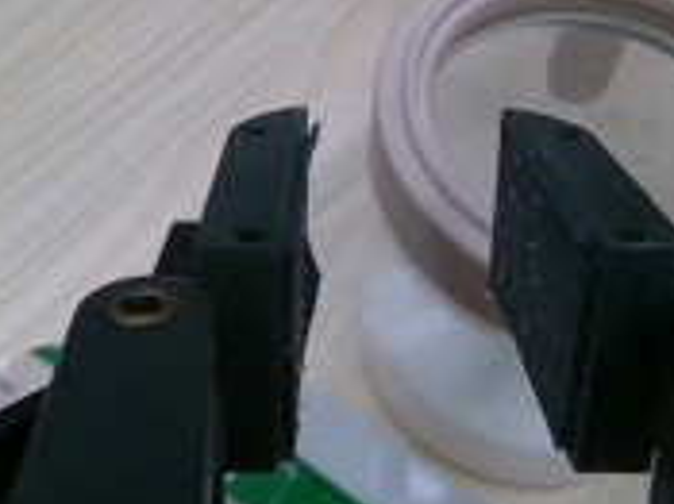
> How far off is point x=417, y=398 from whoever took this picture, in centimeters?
21.0 centimeters
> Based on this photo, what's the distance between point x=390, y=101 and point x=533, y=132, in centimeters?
4.3 centimeters
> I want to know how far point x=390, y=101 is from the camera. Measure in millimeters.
138 millimeters
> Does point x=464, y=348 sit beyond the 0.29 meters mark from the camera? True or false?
false
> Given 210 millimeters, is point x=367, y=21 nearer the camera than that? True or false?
false
